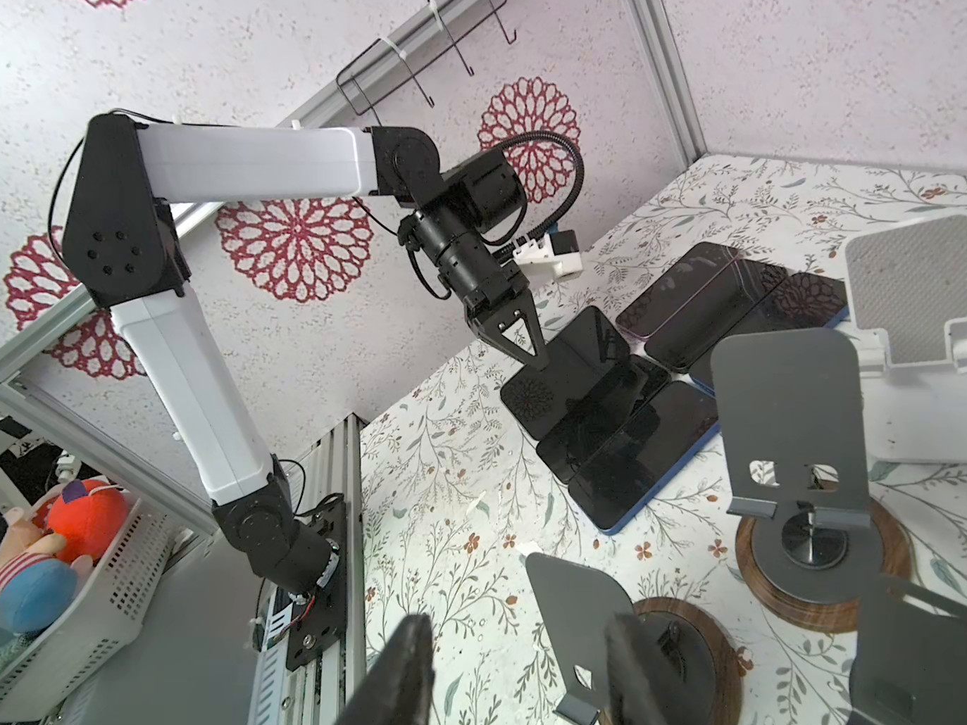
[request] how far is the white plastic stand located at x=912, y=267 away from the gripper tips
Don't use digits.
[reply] three hundred twenty-two millimetres
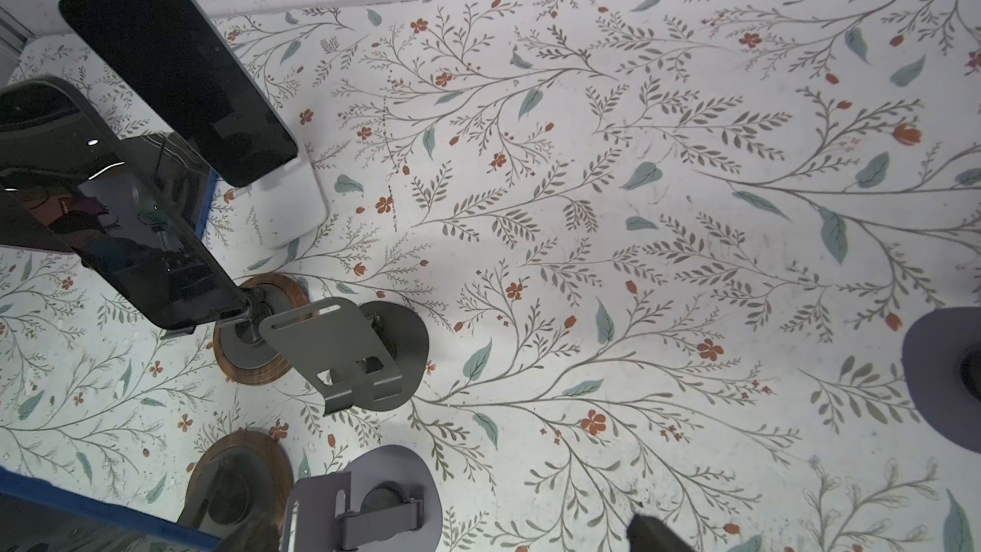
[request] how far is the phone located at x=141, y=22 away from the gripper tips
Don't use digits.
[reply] three hundred thirty-four millimetres
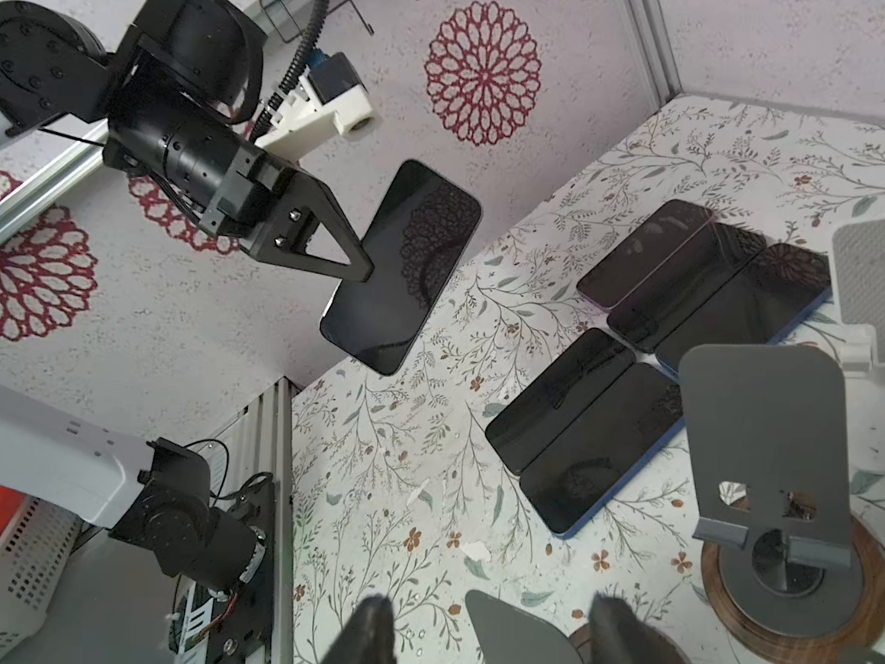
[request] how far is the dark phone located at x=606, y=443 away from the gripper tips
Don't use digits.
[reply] three hundred twenty-six millimetres
